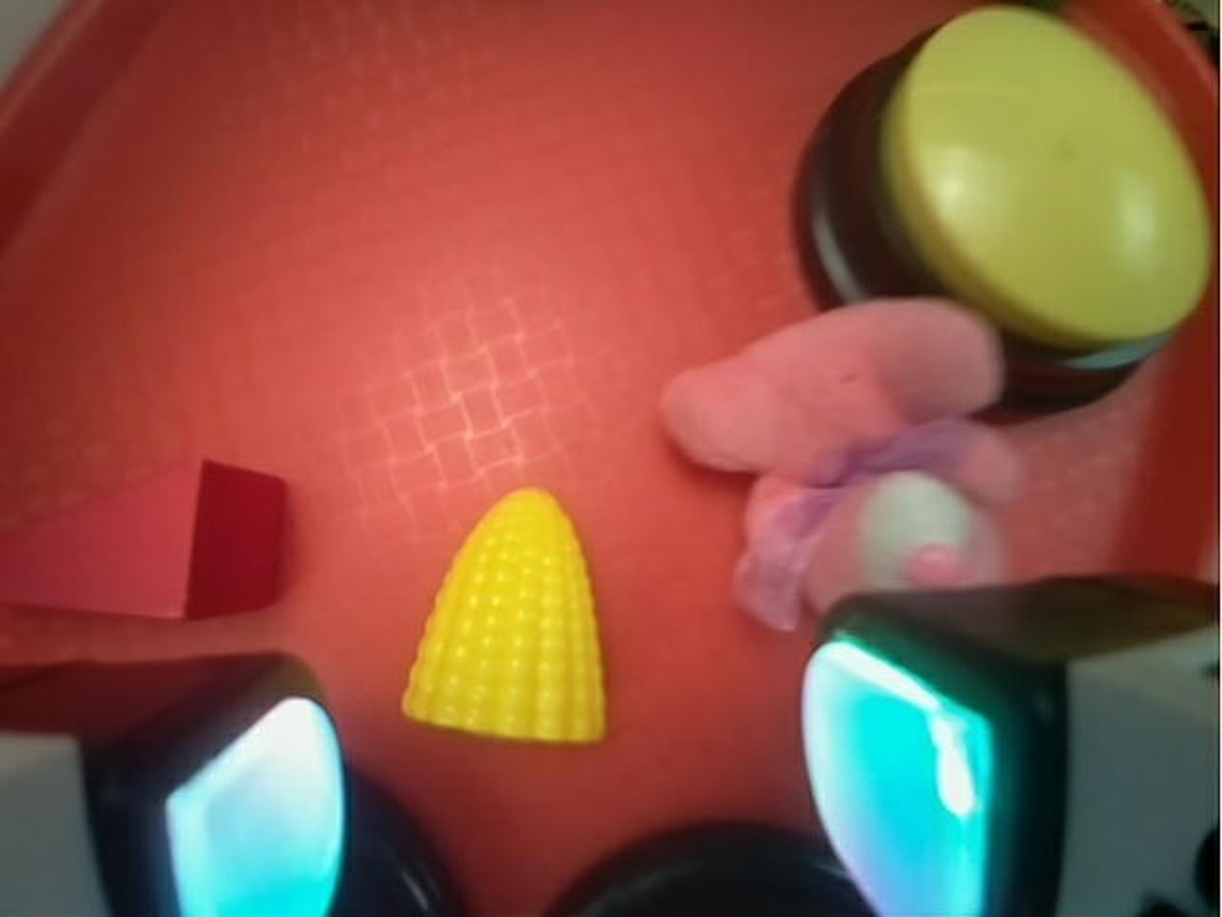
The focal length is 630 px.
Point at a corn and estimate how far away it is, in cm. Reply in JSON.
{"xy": [510, 616], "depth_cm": 10.4}
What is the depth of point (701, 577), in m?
0.127
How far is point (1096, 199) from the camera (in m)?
0.101
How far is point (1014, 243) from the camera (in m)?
0.101
